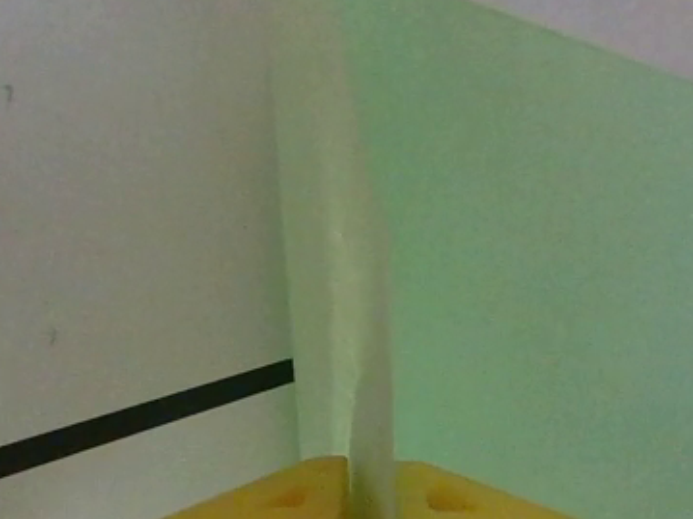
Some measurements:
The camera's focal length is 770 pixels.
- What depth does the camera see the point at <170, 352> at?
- 4.2 inches
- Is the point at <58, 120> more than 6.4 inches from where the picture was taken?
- no
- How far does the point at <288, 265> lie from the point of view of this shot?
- 4.6 inches
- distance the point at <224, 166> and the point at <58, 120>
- 1.0 inches
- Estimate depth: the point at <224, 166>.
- 4.2 inches
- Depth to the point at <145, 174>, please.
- 3.9 inches
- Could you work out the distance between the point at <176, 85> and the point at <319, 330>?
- 1.6 inches
